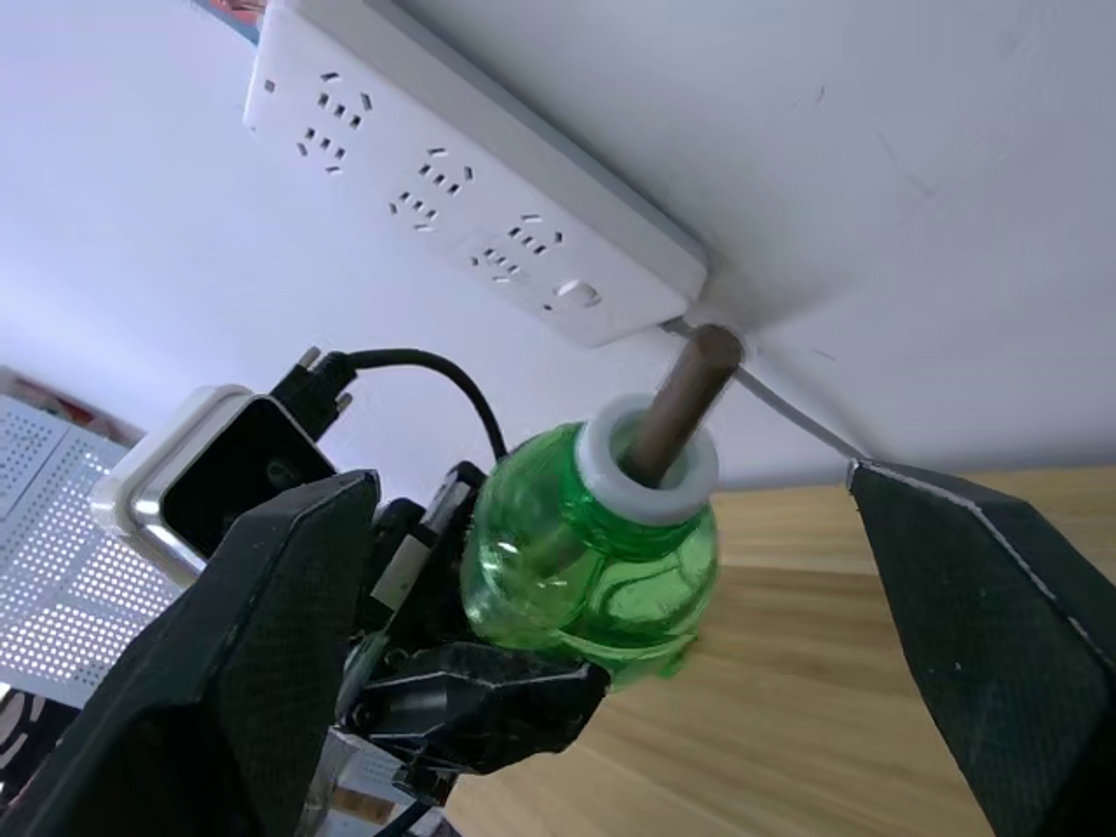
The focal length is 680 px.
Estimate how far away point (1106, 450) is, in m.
0.300
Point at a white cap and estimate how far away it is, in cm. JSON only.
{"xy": [687, 487], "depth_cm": 10.3}
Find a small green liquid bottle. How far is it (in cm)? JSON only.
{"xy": [590, 600], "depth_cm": 11.8}
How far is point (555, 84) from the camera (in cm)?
24.0
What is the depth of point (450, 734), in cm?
12.8
